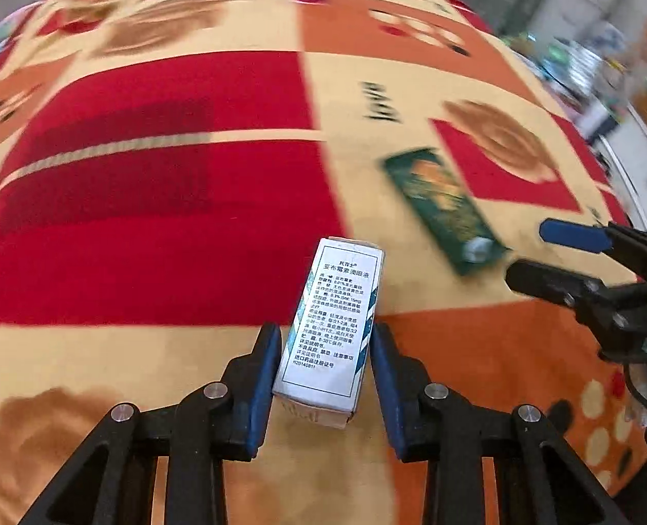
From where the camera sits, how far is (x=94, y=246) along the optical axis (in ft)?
0.474

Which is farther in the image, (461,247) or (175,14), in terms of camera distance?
(175,14)

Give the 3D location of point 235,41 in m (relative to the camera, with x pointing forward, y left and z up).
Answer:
(0.249, 0.087, 0.218)

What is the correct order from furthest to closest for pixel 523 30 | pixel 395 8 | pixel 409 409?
pixel 523 30 > pixel 395 8 > pixel 409 409

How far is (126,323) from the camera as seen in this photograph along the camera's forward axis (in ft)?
0.434

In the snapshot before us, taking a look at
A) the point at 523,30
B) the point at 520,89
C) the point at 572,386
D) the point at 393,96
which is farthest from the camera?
the point at 523,30

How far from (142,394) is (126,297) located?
0.163ft

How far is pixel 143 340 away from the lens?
0.431 feet

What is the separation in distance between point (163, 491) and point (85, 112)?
0.896ft

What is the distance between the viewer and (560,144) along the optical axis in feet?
0.966

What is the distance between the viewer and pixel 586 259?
0.710ft

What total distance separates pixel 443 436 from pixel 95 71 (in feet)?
1.229

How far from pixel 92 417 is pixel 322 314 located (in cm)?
12.5

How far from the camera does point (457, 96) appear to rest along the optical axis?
0.272 m

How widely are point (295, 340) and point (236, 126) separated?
159 millimetres

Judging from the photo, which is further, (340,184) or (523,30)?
(523,30)

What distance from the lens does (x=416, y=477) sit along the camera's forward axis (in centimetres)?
12.5

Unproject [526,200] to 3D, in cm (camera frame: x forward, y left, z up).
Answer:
(22.7, -17.3, 5.3)

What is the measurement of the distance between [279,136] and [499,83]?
1.065ft

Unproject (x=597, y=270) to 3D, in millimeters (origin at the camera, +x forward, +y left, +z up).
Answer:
(215, -259, -9)

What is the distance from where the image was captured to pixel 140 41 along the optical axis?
236 millimetres

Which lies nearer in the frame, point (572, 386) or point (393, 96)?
point (572, 386)

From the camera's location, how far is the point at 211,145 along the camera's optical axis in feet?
0.615
